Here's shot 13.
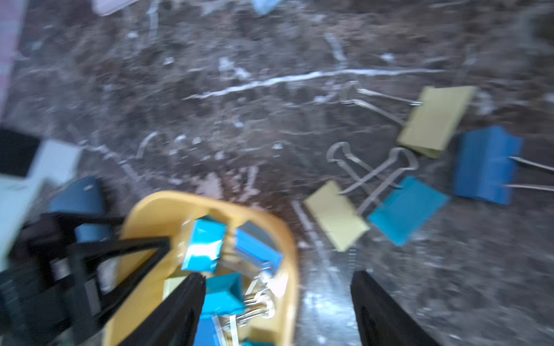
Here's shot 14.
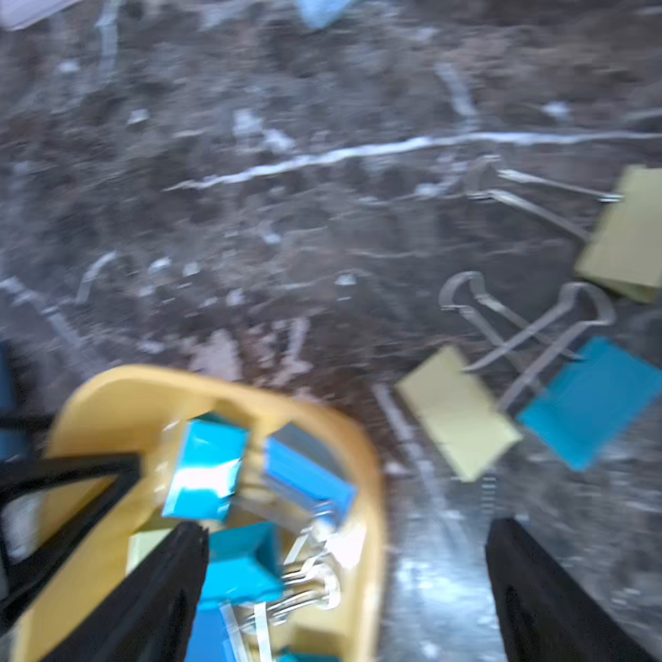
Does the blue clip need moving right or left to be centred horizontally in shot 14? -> left
